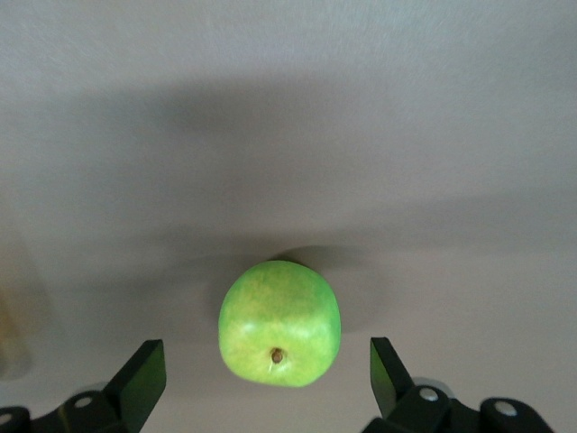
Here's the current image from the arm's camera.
Input: L/R offset to the apple from the tips, in metres?
Output: 0.006 to the right
Input: Distance the end effector must still advance to draw level with the apple, in metres? Digits only.
Output: 0.036
